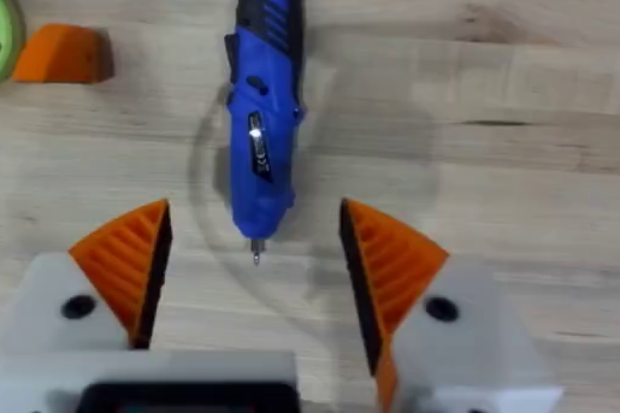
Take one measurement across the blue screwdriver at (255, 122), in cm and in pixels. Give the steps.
True size ≈ 4.9 cm
Opposite edges: (231, 122), (300, 122)
Apparent size = 300 − 231 = 69 px
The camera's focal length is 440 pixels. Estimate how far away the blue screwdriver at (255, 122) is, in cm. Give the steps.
Distance from the camera = focal length × true size ÷ apparent size = 440 × 4.9 ÷ 69 = 31.2 cm
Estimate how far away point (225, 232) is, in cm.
37.2
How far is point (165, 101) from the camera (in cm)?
35.0
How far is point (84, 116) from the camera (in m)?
0.36
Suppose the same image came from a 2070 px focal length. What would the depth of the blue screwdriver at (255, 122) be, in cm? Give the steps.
Distance from the camera = focal length × true size ÷ apparent size = 2070 × 4.9 ÷ 69 = 147.0 cm
